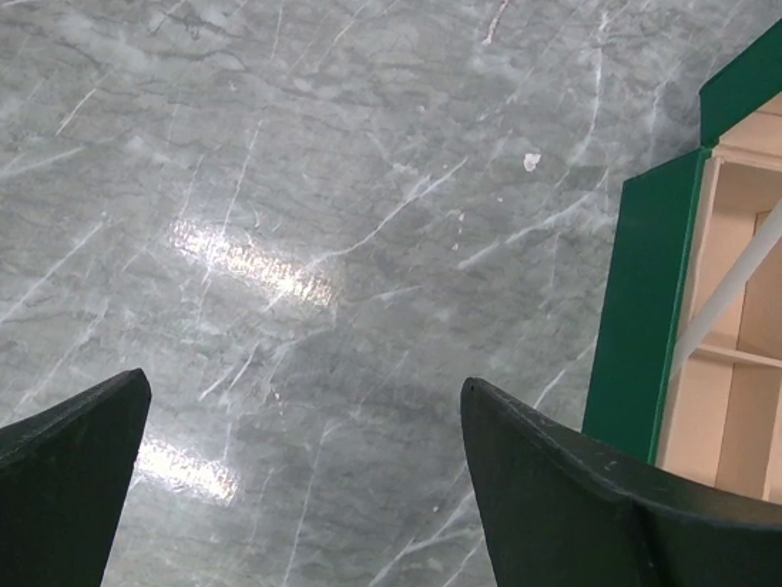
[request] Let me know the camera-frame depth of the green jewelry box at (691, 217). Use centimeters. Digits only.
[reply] 23.8
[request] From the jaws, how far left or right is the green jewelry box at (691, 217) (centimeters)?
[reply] 16.3 to the right
